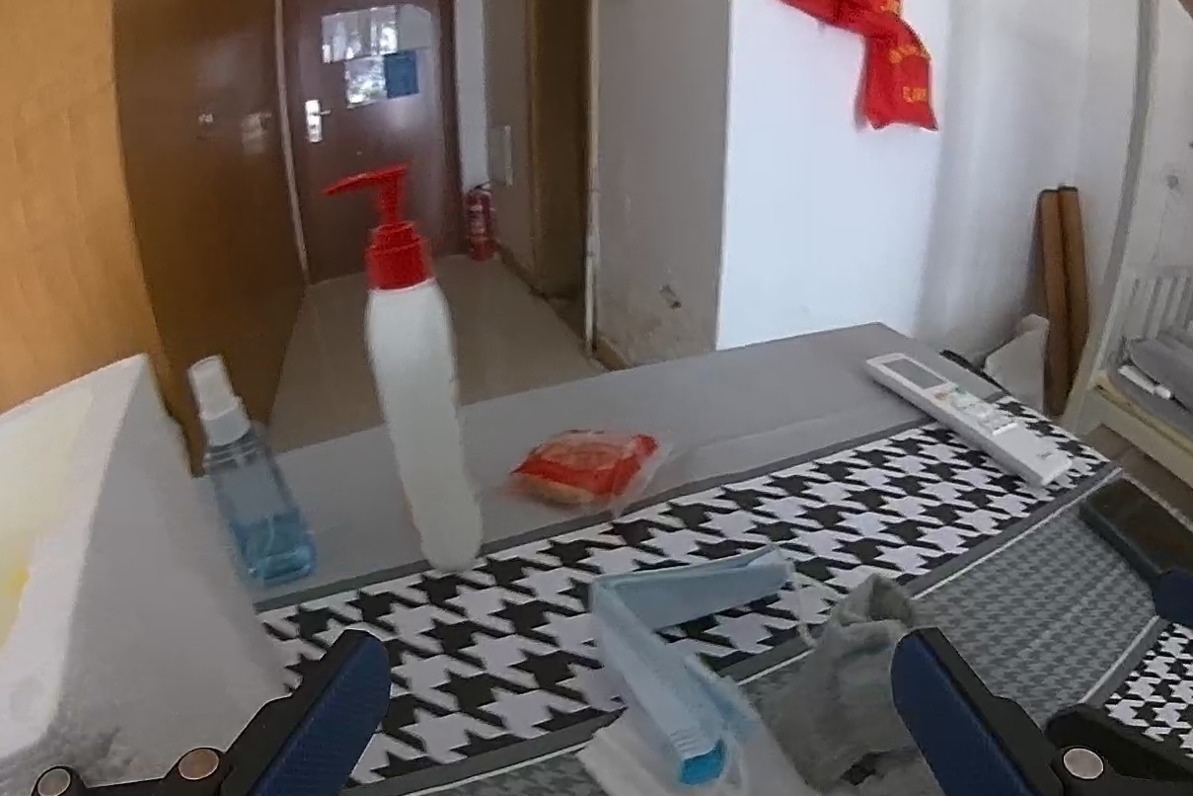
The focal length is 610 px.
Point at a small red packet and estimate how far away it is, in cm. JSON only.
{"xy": [582, 466], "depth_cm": 34.9}
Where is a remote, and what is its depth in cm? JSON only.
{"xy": [982, 422], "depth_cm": 39.7}
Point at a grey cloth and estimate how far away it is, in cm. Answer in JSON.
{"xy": [834, 720], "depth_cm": 20.0}
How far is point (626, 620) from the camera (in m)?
0.225
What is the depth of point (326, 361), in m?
2.279
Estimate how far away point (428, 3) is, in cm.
261.7
